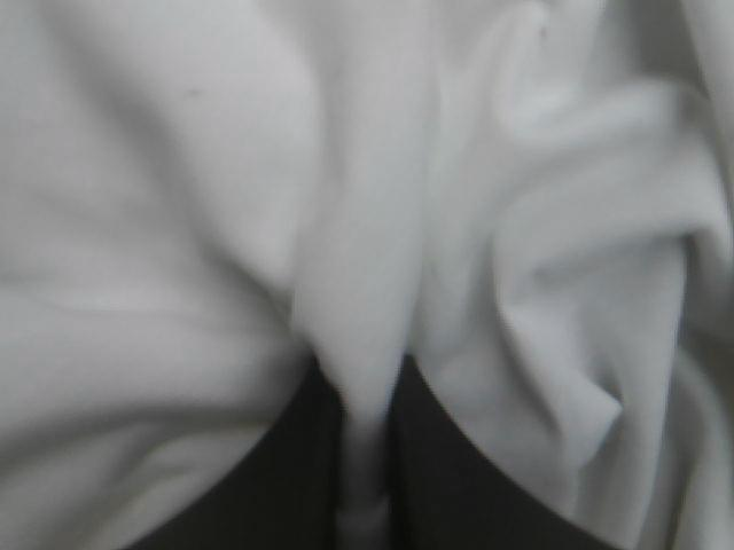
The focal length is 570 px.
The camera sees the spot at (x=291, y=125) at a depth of 12 cm.
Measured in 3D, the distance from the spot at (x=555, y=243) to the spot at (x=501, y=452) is 5 cm.
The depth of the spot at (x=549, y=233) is 12 cm.
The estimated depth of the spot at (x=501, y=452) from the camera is 13 cm.
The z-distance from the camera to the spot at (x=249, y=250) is 12 cm.
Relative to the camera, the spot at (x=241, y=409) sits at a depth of 12 cm.
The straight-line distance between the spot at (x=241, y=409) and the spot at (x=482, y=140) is 8 cm.
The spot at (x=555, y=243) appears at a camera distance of 12 cm.
